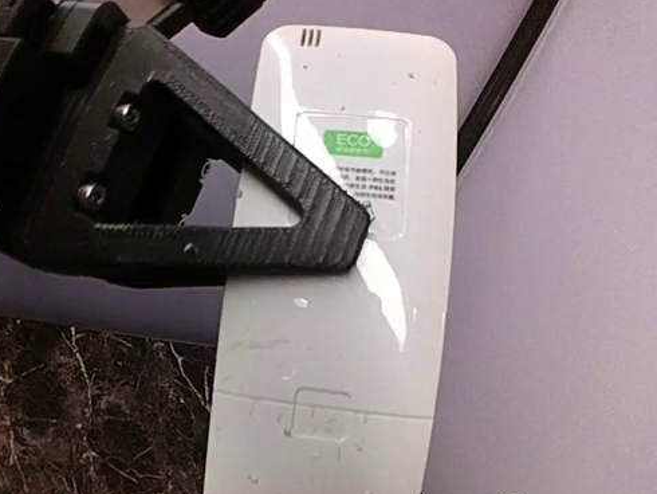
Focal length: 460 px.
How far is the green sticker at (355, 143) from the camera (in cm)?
11.5
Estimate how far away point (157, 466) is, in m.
0.515
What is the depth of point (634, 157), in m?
0.501
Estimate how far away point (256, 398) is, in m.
0.106
